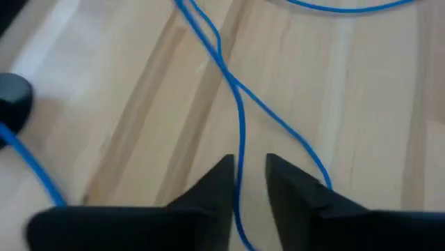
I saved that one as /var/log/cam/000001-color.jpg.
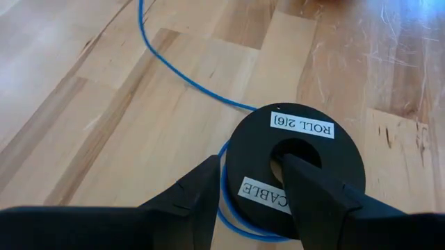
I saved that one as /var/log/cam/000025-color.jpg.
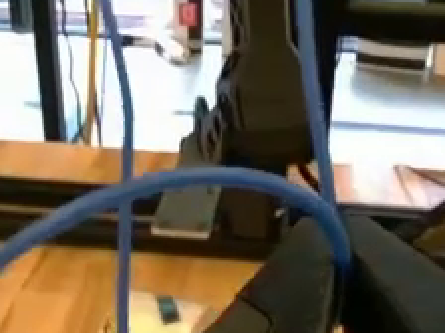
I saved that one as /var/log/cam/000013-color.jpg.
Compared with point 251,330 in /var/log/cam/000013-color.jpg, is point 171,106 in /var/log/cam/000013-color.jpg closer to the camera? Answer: No.
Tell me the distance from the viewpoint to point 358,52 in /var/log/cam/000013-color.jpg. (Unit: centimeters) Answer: ~306.5cm.
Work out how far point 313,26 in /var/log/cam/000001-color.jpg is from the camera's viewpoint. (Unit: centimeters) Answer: ~15.4cm.
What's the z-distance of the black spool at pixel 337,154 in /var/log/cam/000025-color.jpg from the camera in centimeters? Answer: ~10.5cm.
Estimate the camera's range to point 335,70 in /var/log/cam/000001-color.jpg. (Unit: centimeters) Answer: ~14.0cm.
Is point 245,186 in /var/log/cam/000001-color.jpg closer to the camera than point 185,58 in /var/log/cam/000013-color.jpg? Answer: Yes.
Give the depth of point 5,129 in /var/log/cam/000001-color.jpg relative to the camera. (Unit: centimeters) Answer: ~13.5cm.
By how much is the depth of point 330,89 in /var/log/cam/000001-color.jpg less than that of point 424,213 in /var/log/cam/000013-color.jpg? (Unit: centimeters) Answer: 44.8cm.
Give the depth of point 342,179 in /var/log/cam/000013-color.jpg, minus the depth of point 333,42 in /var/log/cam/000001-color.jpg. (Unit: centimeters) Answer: 50.1cm.
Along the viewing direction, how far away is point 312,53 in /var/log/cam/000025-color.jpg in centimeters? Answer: ~16.6cm.
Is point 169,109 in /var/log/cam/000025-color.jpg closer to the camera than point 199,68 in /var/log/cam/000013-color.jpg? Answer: Yes.
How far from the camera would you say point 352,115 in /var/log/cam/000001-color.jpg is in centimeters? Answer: ~12.9cm.
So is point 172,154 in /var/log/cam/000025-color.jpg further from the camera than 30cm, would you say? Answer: No.
